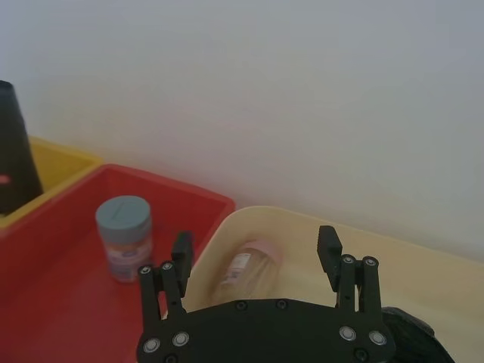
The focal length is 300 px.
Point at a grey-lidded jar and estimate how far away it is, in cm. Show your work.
Position in the image: (123, 217)
Endpoints: (103, 241), (150, 236)
Span in pixels = sqrt((150 - 103)**2 + (241 - 236)**2) = 47 px
Real span ~ 4.0 cm
Depth = focal length * real span / span in pixels = 300 * 4.0 / 47 = 25.5 cm
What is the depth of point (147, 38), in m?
0.305
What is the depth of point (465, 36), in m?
0.208
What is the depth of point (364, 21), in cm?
22.8
